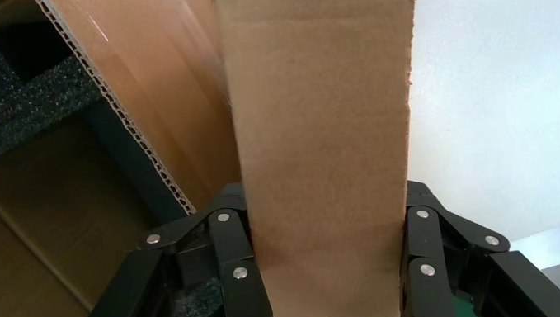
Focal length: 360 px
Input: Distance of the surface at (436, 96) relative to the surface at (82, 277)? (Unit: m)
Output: 0.437
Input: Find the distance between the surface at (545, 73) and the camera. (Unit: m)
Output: 0.326
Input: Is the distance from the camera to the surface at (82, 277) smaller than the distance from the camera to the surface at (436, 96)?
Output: No.
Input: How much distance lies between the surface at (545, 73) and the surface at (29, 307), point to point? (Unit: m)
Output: 0.556
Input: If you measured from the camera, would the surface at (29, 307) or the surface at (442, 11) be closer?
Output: surface at (442, 11)
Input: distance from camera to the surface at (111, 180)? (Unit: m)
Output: 0.469
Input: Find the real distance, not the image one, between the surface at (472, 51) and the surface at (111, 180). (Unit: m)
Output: 0.438
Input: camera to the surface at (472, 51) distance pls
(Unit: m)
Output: 0.325
